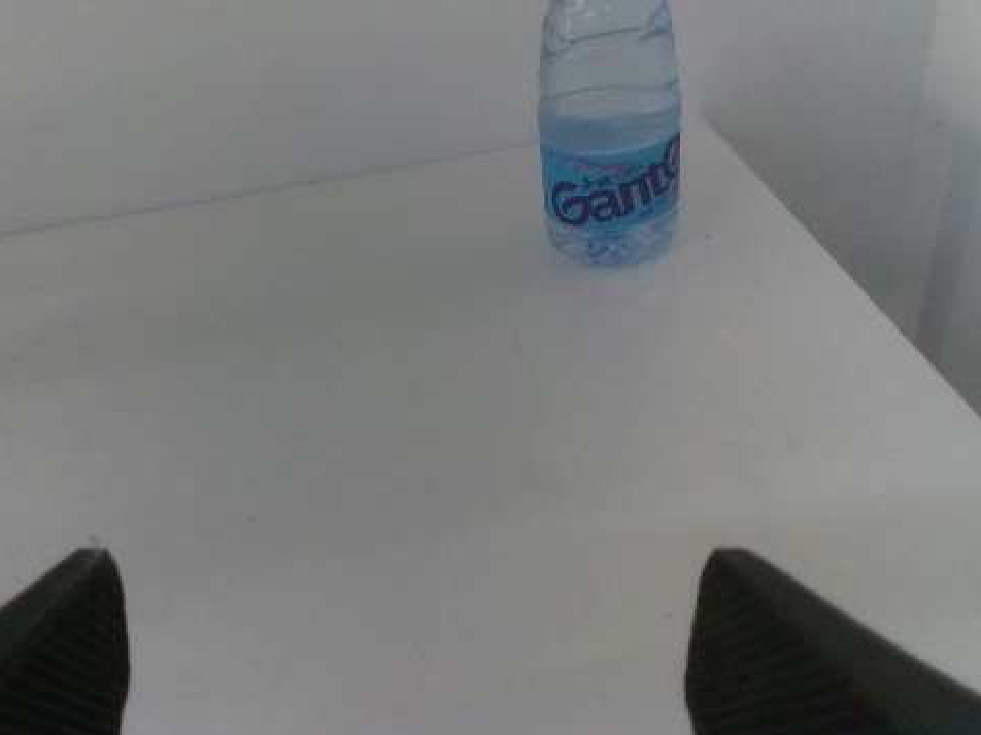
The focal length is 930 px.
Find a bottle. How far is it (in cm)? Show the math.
Position in the image: (609, 103)
Endpoints: (540, 132), (679, 132)
Size in the image = 679 - 540 = 139 px
True size: about 6.3 cm
Depth = focal length * true size / size in the image = 930 * 6.3 / 139 = 42.2 cm
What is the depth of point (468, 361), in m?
0.419
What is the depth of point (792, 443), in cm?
33.8
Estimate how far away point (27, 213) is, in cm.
64.4
